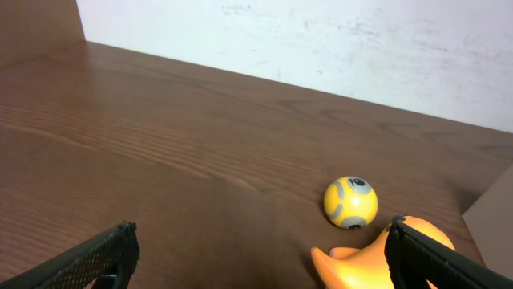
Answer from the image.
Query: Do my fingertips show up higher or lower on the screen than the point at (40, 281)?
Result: higher
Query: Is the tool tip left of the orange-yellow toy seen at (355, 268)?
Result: yes
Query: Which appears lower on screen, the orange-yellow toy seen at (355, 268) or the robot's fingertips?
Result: the orange-yellow toy seen at (355, 268)
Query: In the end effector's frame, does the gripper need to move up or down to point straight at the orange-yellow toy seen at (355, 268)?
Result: down
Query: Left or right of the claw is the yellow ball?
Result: right
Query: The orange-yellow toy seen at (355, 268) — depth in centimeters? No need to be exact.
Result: approximately 20 cm
